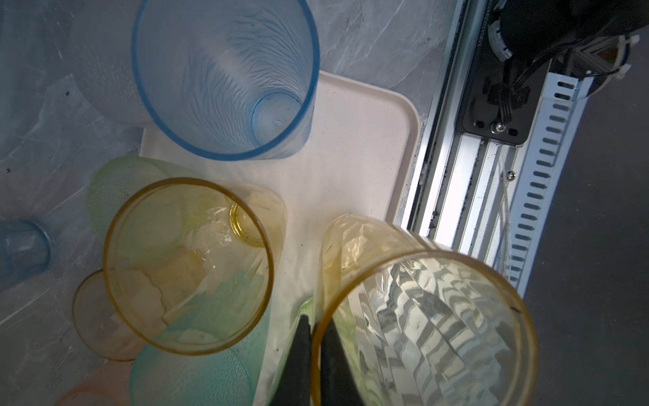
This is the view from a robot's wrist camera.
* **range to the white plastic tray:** 9.5 in.
